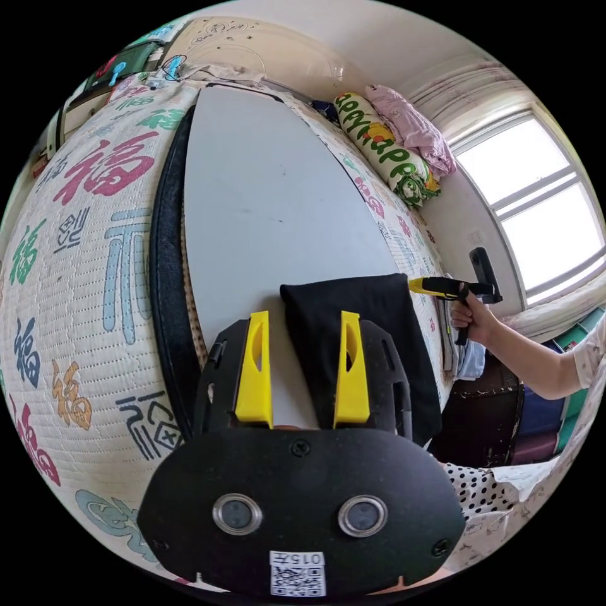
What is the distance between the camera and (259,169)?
1.024ft

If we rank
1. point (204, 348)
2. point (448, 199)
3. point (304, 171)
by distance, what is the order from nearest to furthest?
point (204, 348), point (304, 171), point (448, 199)

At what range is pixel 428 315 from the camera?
0.652 m

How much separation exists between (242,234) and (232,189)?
0.108m

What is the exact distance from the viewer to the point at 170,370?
15.4 centimetres

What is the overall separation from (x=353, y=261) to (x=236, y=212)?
0.902ft

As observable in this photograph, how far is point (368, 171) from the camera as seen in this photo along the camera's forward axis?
35.71 inches

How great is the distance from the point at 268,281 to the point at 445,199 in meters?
1.979

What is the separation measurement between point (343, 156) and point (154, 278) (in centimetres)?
100.3

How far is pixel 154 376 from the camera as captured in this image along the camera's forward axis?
146 mm

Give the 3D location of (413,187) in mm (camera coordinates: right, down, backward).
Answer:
(868, -1002, -1066)

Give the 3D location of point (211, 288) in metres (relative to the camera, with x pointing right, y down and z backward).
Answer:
(-0.122, -0.029, -0.203)

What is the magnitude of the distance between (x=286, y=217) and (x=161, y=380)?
1.088 feet

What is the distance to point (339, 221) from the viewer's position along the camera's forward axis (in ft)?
1.371

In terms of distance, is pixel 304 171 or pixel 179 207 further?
pixel 304 171

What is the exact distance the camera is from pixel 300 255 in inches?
11.98

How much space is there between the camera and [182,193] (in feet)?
0.664

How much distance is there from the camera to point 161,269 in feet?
0.563

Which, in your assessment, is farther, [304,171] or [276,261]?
[304,171]

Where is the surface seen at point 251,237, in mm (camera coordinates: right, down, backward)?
(-89, -116, -256)

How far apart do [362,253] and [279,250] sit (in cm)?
24.9

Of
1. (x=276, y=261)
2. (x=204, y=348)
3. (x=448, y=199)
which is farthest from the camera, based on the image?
(x=448, y=199)

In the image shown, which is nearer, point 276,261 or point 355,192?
point 276,261
